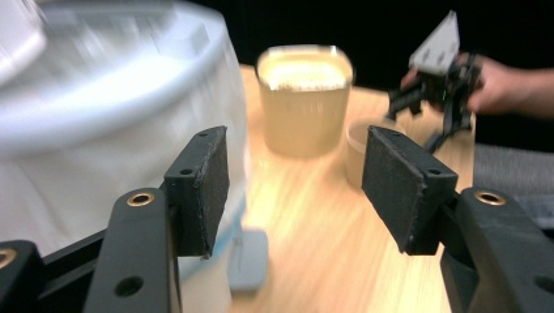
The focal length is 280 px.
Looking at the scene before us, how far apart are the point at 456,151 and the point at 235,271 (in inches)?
15.40

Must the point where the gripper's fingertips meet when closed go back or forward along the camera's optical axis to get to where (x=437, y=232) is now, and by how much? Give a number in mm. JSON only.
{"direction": "back", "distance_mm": 27}

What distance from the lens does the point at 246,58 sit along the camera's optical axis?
157.1cm

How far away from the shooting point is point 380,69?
1101 millimetres

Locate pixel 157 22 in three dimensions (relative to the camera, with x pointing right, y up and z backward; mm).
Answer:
(-95, 106, -223)

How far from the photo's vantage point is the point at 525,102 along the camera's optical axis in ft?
1.430

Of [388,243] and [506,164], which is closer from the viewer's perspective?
[388,243]

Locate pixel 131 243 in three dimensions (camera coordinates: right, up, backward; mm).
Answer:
(-31, -18, -60)

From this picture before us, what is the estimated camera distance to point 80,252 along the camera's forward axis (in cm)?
7.0

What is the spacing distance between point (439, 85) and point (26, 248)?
18.20 inches

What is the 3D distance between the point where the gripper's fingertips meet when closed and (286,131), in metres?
0.320

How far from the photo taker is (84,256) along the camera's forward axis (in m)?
0.070

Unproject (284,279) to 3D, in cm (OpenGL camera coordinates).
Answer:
(0.7, -13.3, -30.5)

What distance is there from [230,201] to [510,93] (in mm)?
460

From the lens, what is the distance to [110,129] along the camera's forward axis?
4.23 inches

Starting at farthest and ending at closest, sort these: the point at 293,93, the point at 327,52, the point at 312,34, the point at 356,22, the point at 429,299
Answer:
the point at 312,34, the point at 356,22, the point at 327,52, the point at 293,93, the point at 429,299

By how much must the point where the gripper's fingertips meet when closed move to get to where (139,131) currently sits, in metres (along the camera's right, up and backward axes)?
(-0.061, 0.006, -0.007)

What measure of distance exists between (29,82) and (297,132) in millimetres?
302

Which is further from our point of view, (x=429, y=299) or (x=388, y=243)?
(x=388, y=243)

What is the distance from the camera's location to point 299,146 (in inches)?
17.32

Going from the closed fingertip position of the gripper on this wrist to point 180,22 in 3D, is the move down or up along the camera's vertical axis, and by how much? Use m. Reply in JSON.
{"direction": "up", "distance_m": 0.078}

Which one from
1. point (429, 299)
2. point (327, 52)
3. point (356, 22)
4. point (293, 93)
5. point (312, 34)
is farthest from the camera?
point (312, 34)

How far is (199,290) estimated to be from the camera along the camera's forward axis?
0.718 ft

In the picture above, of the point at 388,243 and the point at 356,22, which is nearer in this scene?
the point at 388,243

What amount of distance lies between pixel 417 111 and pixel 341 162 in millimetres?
141

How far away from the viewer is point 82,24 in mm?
232

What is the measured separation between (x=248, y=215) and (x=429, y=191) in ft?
1.032
